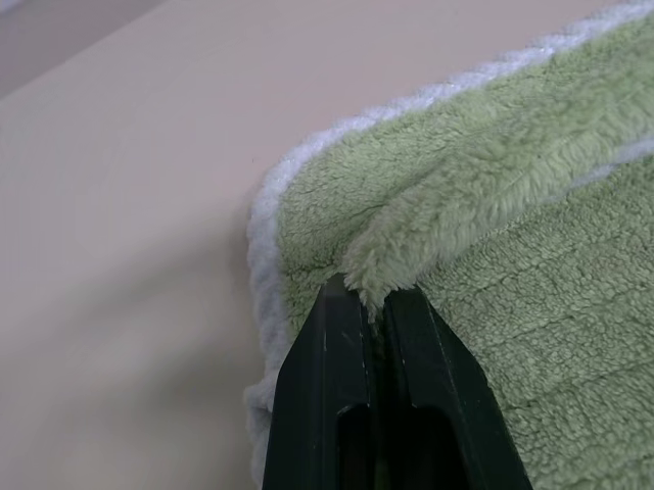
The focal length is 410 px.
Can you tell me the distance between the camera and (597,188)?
0.091 metres

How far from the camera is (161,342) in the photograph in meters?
0.113

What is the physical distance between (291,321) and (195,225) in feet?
0.156

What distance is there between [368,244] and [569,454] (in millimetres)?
54

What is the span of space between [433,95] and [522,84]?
2.4cm

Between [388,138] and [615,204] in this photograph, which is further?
[388,138]

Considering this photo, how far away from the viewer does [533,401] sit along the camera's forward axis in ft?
0.257

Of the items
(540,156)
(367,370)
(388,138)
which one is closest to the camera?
(367,370)

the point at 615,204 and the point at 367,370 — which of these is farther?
the point at 615,204

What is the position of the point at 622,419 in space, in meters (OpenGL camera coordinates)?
(0.056, -0.033, -0.074)

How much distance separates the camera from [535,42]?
0.113 meters

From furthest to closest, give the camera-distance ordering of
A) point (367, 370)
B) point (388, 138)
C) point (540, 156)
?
point (388, 138) > point (540, 156) > point (367, 370)

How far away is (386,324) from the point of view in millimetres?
71

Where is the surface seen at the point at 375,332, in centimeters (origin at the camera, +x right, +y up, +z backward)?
(0.9, -1.6, -7.3)

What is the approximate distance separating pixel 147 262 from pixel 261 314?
0.050m

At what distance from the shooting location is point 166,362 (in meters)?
0.111

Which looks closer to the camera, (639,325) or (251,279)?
(639,325)

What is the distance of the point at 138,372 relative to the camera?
114 mm

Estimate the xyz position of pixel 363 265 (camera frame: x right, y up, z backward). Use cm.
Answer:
(0.7, -0.4, -7.7)

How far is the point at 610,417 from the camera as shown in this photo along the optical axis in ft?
0.245

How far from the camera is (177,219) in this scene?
0.424 ft

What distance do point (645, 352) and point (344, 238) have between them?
68 millimetres

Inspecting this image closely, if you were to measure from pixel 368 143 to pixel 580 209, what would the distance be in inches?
2.30
